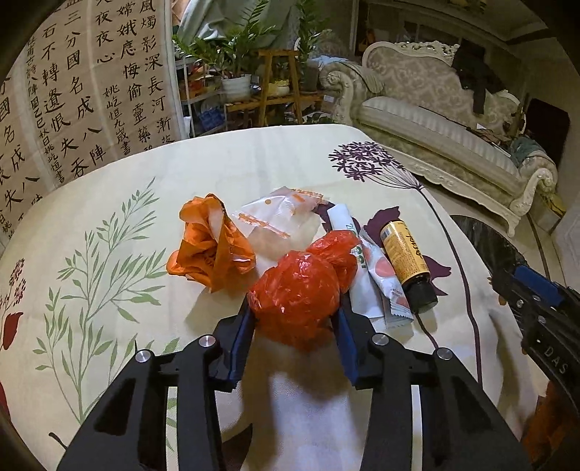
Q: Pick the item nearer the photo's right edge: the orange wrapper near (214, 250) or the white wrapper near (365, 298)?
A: The white wrapper.
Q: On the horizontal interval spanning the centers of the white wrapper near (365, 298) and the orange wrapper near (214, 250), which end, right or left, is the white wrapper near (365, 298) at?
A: Right.
